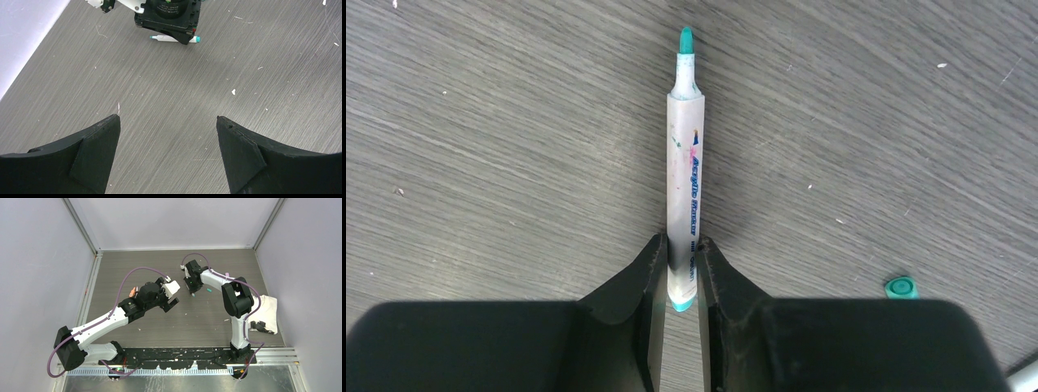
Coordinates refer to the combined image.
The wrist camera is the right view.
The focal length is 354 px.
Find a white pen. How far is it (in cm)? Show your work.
Pixel: (685, 163)
Opposite edges: (667, 169), (701, 169)
Span in pixels = 701 - 667 = 34 px
Real span ≈ 1.2 cm
Depth = focal length * real span / span in pixels = 354 * 1.2 / 34 = 12.5 cm
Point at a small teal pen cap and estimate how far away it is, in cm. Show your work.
Pixel: (900, 287)
Opposite edges: (885, 287), (916, 287)
Span in pixels = 916 - 885 = 31 px
Real span ≈ 1.5 cm
Depth = focal length * real span / span in pixels = 354 * 1.5 / 31 = 17.1 cm
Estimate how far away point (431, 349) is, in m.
0.031
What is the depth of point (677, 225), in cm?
13.3
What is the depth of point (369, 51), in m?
0.115
